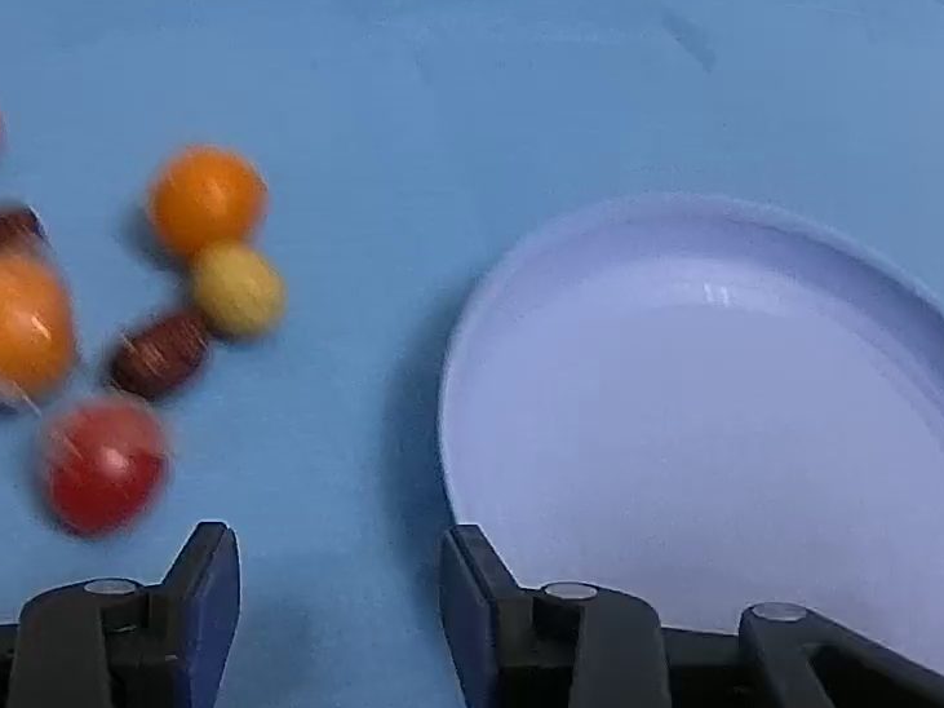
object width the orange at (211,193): 0.04 metres
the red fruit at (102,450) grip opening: 0.03 metres
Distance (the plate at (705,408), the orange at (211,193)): 0.16 metres
